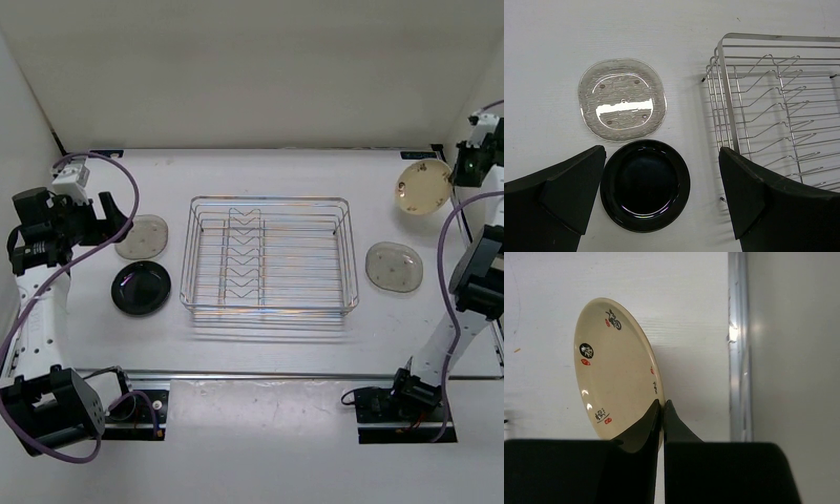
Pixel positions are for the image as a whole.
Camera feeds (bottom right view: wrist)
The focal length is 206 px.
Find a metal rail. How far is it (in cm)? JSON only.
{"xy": [739, 347], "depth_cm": 30.6}
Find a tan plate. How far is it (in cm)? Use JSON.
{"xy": [617, 370], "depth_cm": 19.5}
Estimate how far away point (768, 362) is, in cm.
26.4
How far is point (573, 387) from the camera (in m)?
0.316
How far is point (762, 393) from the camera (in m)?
0.282
